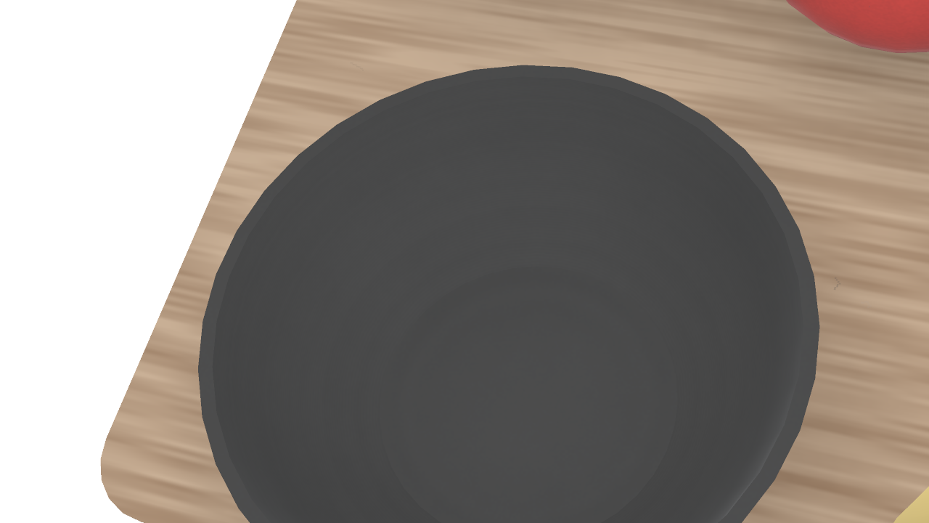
[INFO] depth at the bowl located at (511, 314) (cm): 34.8
[INFO] the surface at (512, 503) range from camera (cm): 32.7
[INFO] true distance the bowl located at (511, 314) to the surface at (711, 252) (cm): 4.8
[INFO] estimated depth of the surface at (618, 486) (cm): 32.4
[INFO] the surface at (408, 338) depth (from camera) (cm): 34.9
[INFO] d(the surface at (512, 503), the surface at (408, 338)) (cm): 4.6
[INFO] depth at the surface at (411, 162) (cm): 34.3
[INFO] the surface at (588, 213) camera range (cm): 34.5
